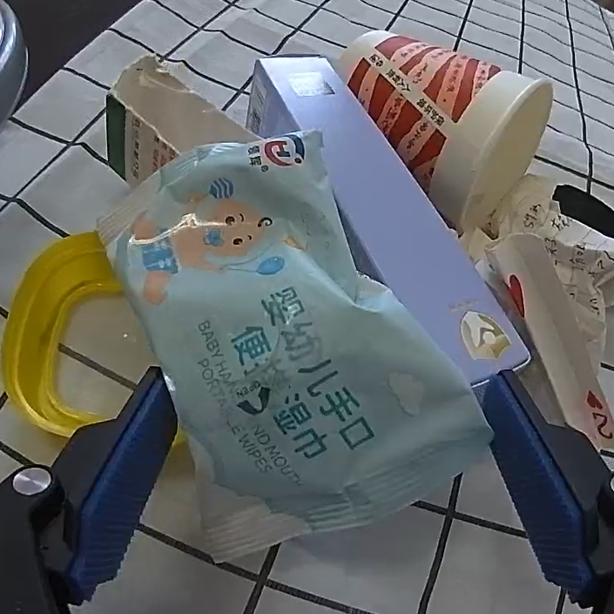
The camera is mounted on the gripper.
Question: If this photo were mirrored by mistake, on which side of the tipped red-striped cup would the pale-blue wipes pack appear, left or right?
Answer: right

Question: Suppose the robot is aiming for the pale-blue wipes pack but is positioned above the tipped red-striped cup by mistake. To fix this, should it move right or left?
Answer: left

